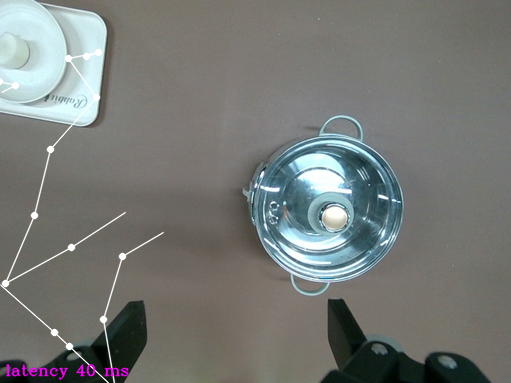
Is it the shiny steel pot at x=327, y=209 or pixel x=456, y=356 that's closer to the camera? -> pixel x=456, y=356
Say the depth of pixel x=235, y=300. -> 663 mm
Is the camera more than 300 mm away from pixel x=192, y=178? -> yes
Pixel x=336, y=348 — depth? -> 132 mm
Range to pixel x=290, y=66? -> 602 mm
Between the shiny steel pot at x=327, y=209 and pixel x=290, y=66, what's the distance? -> 313 mm
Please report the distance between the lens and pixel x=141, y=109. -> 621 mm
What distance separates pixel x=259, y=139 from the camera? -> 621 mm
